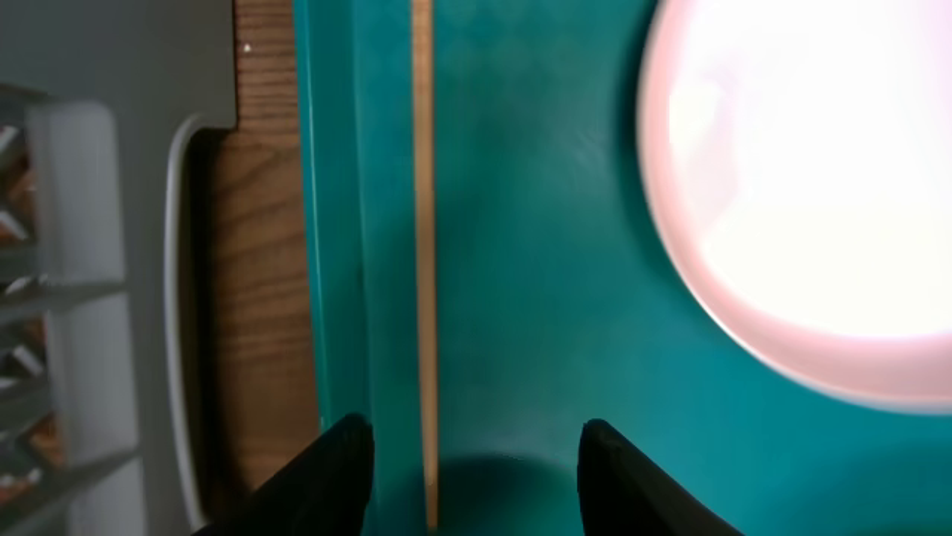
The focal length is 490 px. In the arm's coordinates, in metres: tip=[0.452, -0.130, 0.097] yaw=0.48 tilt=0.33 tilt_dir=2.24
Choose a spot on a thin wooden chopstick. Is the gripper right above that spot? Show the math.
Thin wooden chopstick: at (427, 343)
Spot straight below the gripper: (491, 324)
Offset right in the picture ≈ -0.025 m
Offset up in the picture ≈ -0.009 m
Picture right, in the arm's axes = (cos(yaw), sin(yaw)) = (cos(0.48), sin(0.48)) = (0.887, 0.462)
Picture up, in the arm's axes = (-sin(yaw), cos(yaw)) = (-0.462, 0.887)
Move = offset right × picture right + offset up × picture up = -0.025 × (0.887, 0.462) + (-0.009) × (-0.462, 0.887) = (-0.018, -0.020) m
Target = tip + move = (0.452, -0.130) + (-0.018, -0.020) = (0.434, -0.150) m
Length of the move = √((-0.018)² + (-0.020)²) = 0.027 m
Lined up (within 0.02 m)? 0.027 ≥ 0.02, so no
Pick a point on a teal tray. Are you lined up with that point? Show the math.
Teal tray: at (580, 337)
Spot straight below the gripper: (491, 324)
Offset right in the picture ≈ 0.035 m
Offset up in the picture ≈ -0.005 m
Picture right, in the arm's axes = (cos(yaw), sin(yaw)) = (cos(0.48), sin(0.48)) = (0.887, 0.462)
Picture up, in the arm's axes = (-sin(yaw), cos(yaw)) = (-0.462, 0.887)
Move = offset right × picture right + offset up × picture up = 0.035 × (0.887, 0.462) + (-0.005) × (-0.462, 0.887) = (0.033, 0.012) m
Target = tip + move = (0.452, -0.130) + (0.033, 0.012) = (0.485, -0.118) m
Length of the move = √(0.033² + 0.012²) = 0.035 m
Lined up (within 0.02 m)? 0.035 ≥ 0.02, so no
